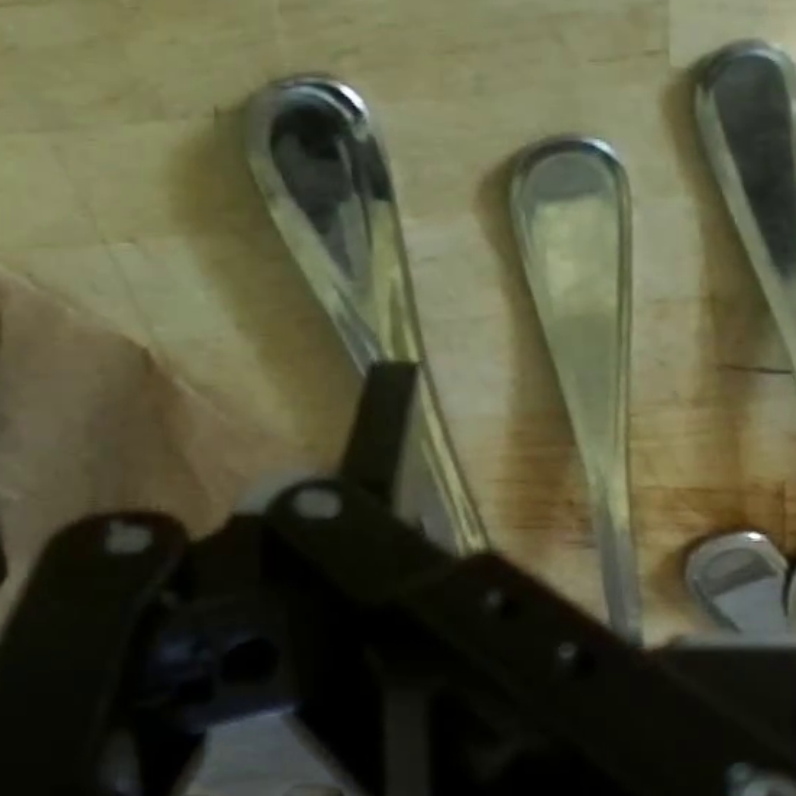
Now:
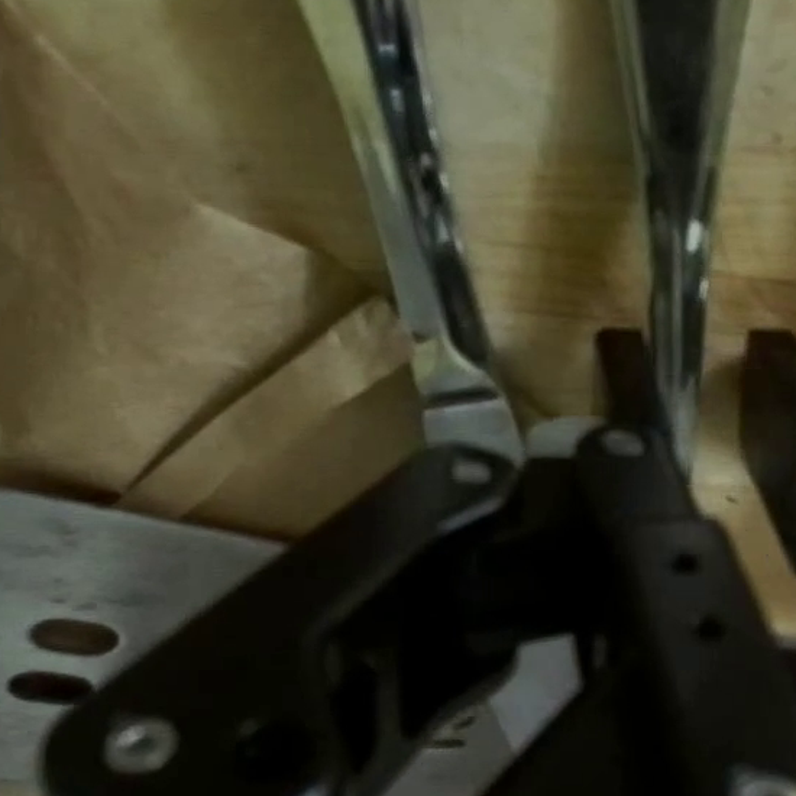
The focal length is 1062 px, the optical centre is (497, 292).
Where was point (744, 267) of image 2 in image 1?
[670, 481]
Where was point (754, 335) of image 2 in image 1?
[681, 531]
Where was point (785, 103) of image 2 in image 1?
[675, 370]
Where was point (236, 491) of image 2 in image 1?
hidden
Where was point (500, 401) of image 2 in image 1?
hidden
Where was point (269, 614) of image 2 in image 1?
on the gripper
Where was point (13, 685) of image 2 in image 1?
out of view
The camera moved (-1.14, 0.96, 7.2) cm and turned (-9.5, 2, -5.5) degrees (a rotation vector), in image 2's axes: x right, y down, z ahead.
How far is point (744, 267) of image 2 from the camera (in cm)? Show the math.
Match in image 1: (670, 481)
Lens distortion: small
Corrected for the turn = (670, 481) rotated by (9.5, -2, 5.5) degrees = (619, 316)
Shift in x = 619 - 744 = -125 px
Pixels from centre = 619 - 497 = 122 px
Depth = (focal length * move right - pixels from centre * move ahead) / shift = (1062 * (-1.14) - 122 * 7.2) / (-125) = (-1210.68 - 878.4) / (-125) = -2089.08 / (-125) = 16.7 cm
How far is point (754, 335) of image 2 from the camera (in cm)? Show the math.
Match in image 1: (681, 531)
Lens distortion: small
Corrected for the turn = (681, 531) rotated by (9.5, -2, 5.5) degrees = (624, 365)
Shift in x = 624 - 754 = -130 px
Pixels from centre = 624 - 497 = 127 px
Depth = (focal length * move right - pixels from centre * move ahead) / shift = (1062 * (-1.14) - 127 * 7.2) / (-130) = (-1210.68 - 914.4) / (-130) = -2125.08 / (-130) = 16.3 cm
